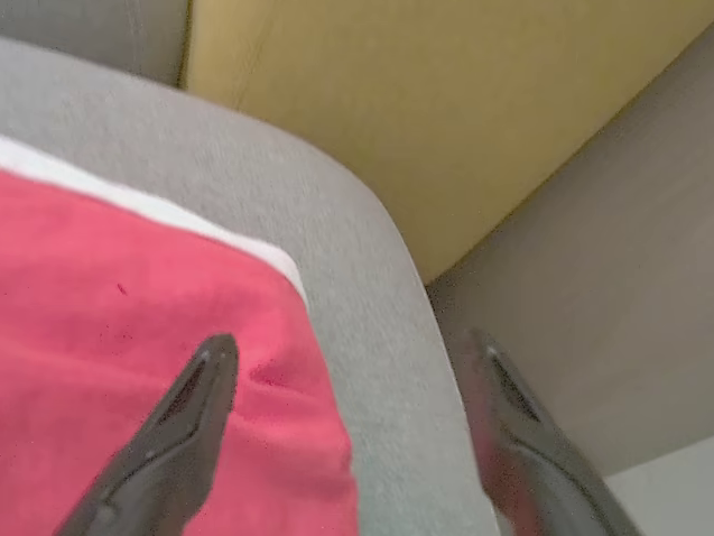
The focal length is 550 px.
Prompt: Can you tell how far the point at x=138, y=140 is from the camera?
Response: 26.4 cm.

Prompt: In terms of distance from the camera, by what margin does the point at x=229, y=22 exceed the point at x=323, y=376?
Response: 18.2 cm.

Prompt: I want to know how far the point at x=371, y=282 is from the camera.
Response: 28.9 cm.

